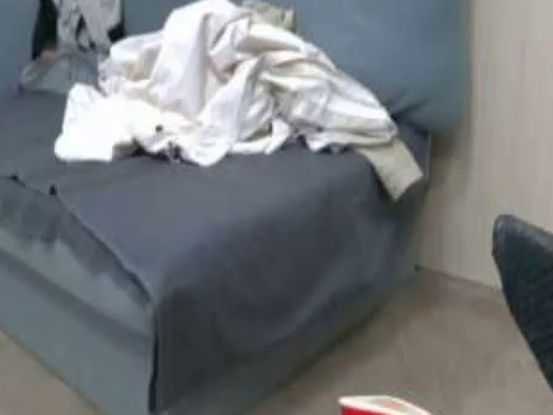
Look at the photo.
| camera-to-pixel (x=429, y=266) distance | 138 cm. |
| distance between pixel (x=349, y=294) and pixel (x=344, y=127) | 23 cm. |
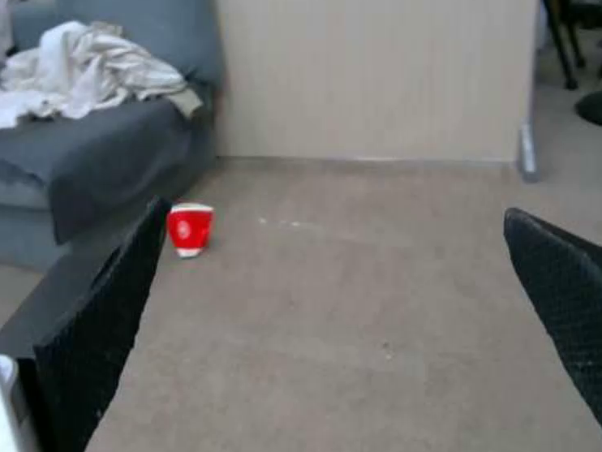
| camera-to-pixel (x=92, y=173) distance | 108 cm. |
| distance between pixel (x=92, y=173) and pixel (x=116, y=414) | 55 cm. |
